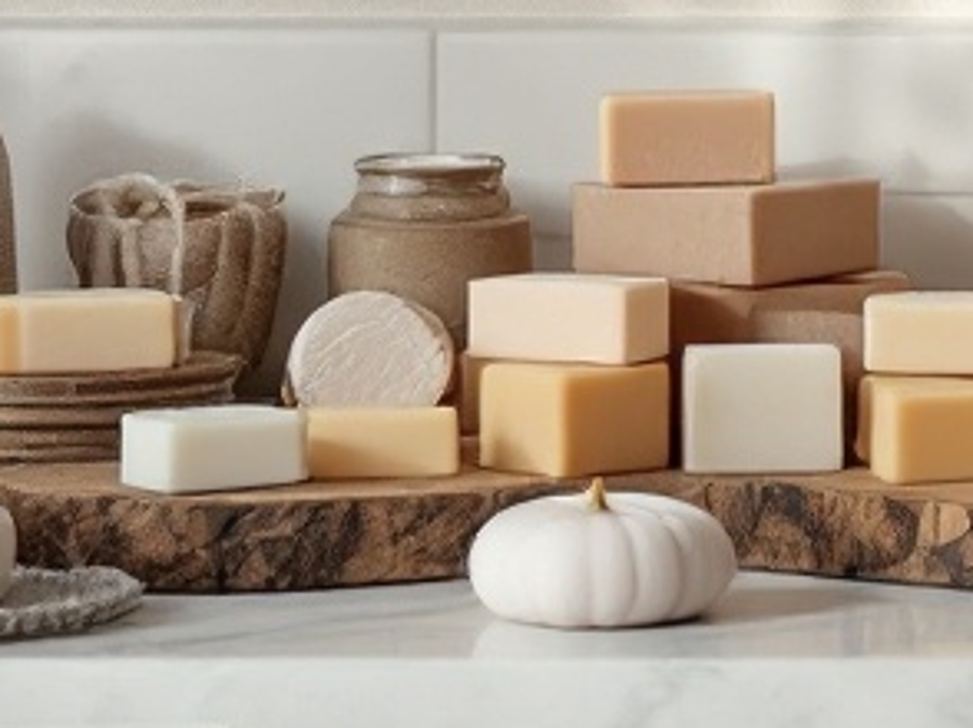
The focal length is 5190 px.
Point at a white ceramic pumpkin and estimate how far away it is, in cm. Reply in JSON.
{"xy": [600, 557], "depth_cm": 179.7}
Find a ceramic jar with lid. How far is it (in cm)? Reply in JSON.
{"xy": [428, 229], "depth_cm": 207.4}
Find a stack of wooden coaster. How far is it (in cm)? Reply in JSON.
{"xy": [61, 405], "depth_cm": 195.0}
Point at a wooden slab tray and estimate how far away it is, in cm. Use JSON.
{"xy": [862, 527], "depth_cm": 188.1}
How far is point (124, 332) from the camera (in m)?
1.971
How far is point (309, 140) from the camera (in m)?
2.202
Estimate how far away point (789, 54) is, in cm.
219.8
